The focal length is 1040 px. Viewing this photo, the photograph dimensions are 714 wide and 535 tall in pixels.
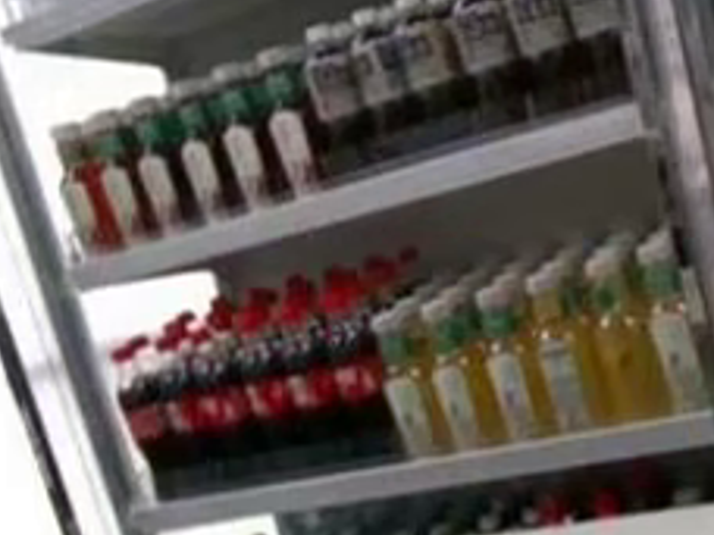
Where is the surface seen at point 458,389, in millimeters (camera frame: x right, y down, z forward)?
(127, 151, 1290)

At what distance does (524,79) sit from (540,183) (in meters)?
0.308

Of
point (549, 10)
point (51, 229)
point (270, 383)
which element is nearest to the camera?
point (549, 10)

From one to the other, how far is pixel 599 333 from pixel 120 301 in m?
1.413

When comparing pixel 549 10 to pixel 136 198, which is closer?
pixel 549 10

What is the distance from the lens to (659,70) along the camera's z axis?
101.3cm

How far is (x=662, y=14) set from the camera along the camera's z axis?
1004 mm

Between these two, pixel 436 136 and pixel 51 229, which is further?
pixel 51 229

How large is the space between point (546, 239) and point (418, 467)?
0.435 meters

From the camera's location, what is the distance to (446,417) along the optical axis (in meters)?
1.315

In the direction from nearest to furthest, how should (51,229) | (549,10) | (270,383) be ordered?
(549,10), (270,383), (51,229)

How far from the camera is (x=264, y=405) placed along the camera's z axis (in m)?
1.439

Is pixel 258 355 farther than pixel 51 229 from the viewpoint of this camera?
No

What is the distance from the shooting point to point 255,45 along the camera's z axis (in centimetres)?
176.5

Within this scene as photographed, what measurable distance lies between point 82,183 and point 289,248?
0.333 m

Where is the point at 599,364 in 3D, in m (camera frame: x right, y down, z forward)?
(0.288, 0.115, 1.211)

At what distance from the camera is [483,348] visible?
130.7cm

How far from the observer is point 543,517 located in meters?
1.289

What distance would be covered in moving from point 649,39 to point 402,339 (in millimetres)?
506

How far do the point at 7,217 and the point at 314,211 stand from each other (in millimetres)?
1324

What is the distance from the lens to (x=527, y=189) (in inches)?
60.00

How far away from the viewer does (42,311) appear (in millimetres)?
2494

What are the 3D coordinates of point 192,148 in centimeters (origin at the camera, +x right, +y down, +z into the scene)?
(-20.8, -15.6, 146.9)
